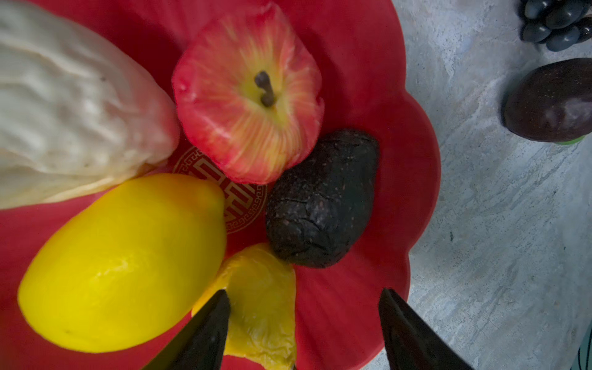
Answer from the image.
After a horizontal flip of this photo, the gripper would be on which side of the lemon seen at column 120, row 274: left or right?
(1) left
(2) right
1
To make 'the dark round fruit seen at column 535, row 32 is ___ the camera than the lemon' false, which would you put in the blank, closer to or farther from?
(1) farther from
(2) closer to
2
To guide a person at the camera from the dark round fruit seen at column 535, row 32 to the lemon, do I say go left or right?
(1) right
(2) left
2
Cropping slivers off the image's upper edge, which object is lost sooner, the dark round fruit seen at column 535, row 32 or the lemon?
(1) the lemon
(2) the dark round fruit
2
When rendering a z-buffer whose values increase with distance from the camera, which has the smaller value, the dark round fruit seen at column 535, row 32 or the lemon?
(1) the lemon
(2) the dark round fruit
1
